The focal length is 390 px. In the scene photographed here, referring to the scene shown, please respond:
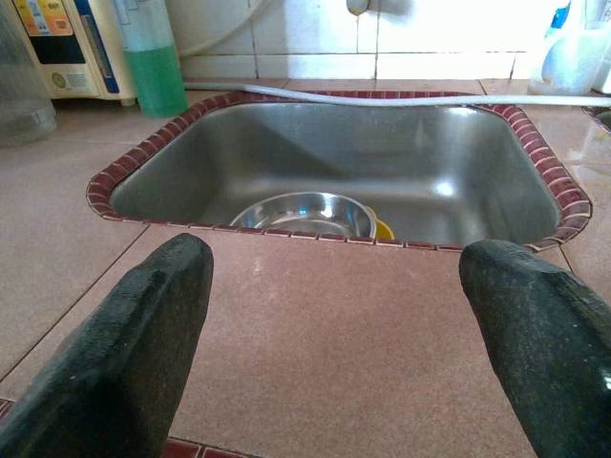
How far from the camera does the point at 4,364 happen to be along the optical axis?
19.9 cm

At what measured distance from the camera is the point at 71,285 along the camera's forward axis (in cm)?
24.5

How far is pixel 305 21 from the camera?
0.574 meters

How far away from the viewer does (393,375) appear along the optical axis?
0.179 metres

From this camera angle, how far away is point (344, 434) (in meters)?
0.159

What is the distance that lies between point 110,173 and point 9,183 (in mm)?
96

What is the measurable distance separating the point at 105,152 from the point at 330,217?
267 millimetres

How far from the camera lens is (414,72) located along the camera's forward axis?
58.4cm

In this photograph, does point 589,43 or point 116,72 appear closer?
point 589,43

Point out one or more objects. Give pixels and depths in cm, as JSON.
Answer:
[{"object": "steel bowl", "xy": [304, 212], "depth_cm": 48.5}]

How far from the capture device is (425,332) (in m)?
0.198

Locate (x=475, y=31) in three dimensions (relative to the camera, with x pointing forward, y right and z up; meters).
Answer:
(0.539, 0.243, 0.272)

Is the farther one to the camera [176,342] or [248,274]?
[248,274]

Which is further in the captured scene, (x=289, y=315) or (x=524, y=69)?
(x=524, y=69)

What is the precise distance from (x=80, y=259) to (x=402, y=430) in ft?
0.766

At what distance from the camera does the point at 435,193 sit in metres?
0.567

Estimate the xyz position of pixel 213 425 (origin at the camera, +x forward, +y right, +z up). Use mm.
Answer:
(166, -40, -88)

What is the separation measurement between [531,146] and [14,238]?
0.476 metres
